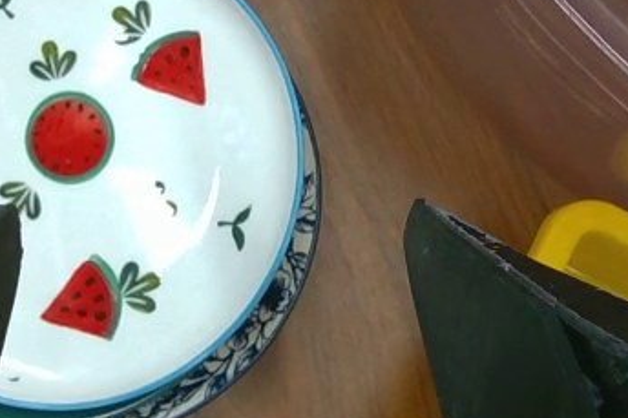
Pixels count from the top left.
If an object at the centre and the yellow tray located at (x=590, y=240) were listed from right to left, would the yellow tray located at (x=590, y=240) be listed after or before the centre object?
before
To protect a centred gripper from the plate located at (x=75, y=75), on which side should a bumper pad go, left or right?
left
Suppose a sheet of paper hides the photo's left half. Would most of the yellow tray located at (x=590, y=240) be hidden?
no
